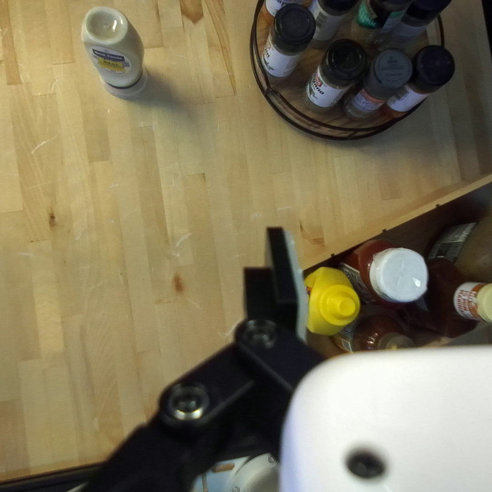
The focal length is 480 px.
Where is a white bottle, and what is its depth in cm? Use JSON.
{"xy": [111, 38], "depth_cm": 47.4}
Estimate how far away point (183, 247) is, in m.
0.598
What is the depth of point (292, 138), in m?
0.619
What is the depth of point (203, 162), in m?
0.607
